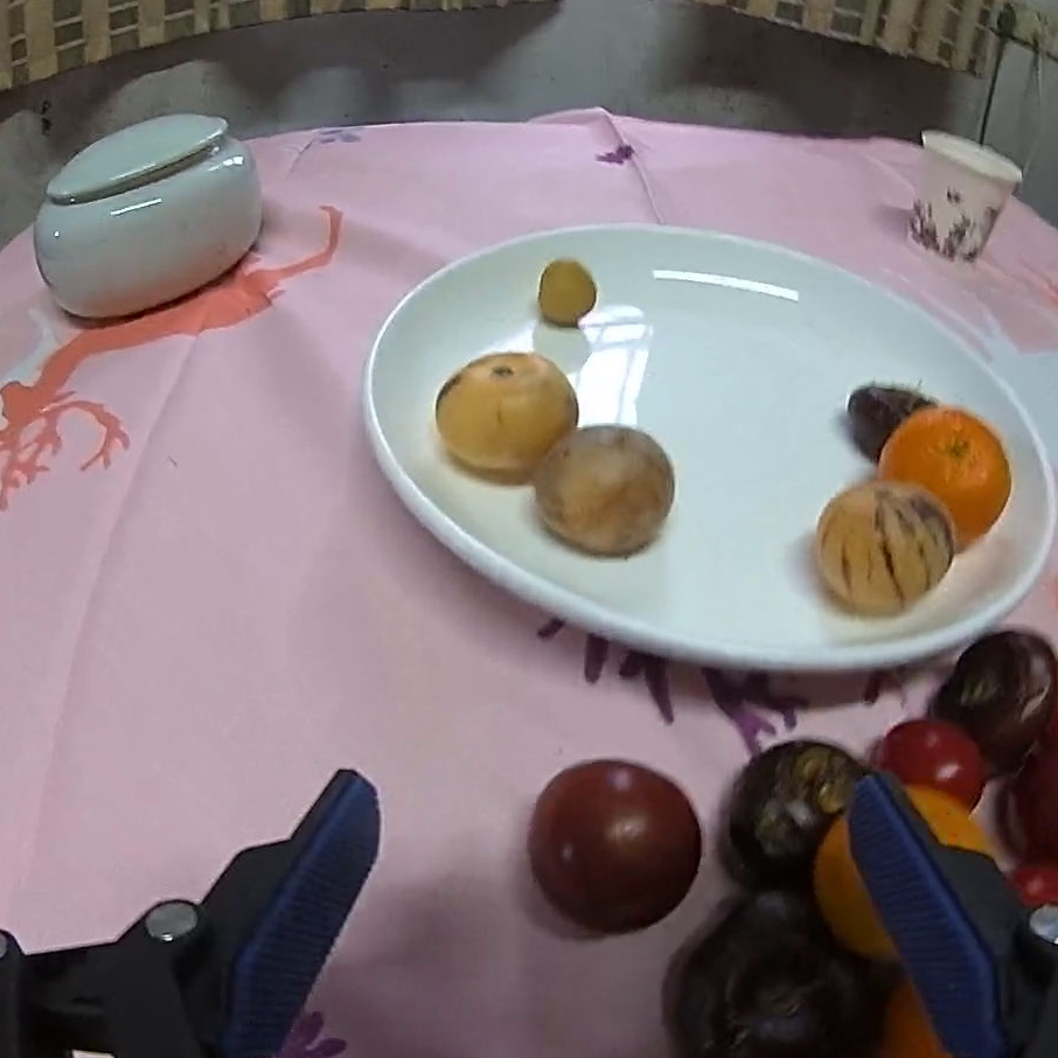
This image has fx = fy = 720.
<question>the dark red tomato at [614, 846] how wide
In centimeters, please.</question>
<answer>about 3.6 centimeters</answer>
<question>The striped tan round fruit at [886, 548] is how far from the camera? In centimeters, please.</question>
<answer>about 18.9 centimeters</answer>
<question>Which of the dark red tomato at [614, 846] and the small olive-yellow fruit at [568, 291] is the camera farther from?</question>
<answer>the small olive-yellow fruit</answer>
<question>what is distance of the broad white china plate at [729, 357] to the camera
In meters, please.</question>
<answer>about 0.303 meters</answer>
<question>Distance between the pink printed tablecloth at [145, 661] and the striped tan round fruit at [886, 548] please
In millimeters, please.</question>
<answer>about 217 millimeters</answer>
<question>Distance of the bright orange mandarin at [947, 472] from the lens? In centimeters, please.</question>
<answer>about 21.2 centimeters</answer>
